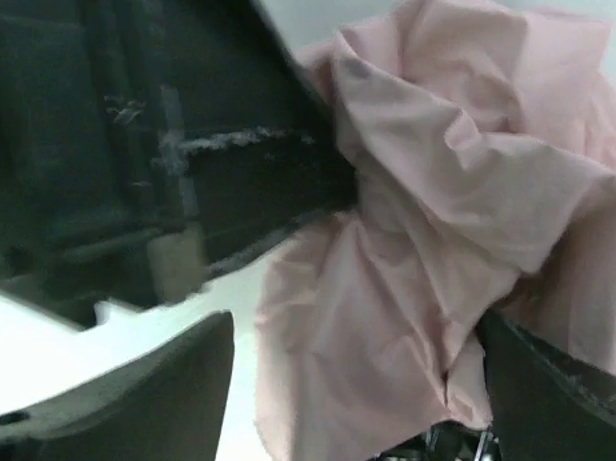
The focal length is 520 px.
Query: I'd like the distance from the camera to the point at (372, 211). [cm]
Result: 14.4 centimetres.
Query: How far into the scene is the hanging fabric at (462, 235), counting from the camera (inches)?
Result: Depth: 5.1 inches.
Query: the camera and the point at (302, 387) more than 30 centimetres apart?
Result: no
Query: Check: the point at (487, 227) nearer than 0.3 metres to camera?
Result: yes
